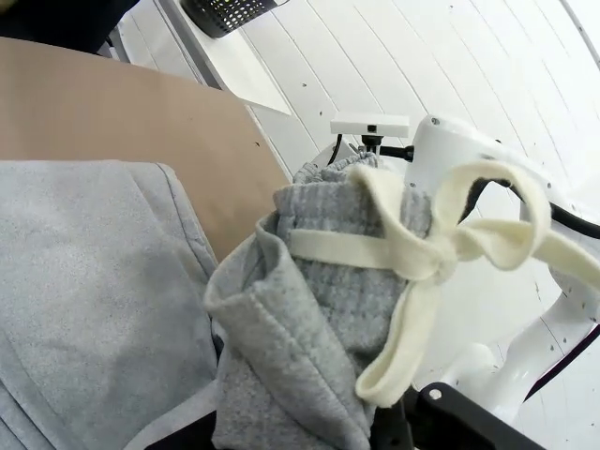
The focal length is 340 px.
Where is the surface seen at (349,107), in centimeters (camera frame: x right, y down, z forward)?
(24.3, -59.9, 157.1)

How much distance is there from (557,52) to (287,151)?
1634mm

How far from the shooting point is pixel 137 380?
205 millimetres

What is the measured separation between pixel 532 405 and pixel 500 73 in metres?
1.979

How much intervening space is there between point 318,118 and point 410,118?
0.456 metres

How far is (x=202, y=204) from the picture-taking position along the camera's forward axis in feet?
1.292

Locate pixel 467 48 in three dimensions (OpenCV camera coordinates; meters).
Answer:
(0.861, -0.932, 1.416)

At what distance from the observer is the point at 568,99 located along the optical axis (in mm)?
1342

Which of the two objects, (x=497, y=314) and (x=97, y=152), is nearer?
(x=97, y=152)

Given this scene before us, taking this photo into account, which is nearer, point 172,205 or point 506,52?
point 172,205

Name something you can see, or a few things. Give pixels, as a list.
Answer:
- waistband (347, 273)

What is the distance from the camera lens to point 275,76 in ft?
5.154

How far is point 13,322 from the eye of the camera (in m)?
0.143

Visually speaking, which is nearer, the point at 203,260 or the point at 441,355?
the point at 203,260

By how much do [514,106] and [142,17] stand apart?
7.276 feet

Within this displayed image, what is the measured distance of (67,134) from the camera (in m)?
0.244

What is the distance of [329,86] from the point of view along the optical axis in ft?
5.103

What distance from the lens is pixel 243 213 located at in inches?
18.79
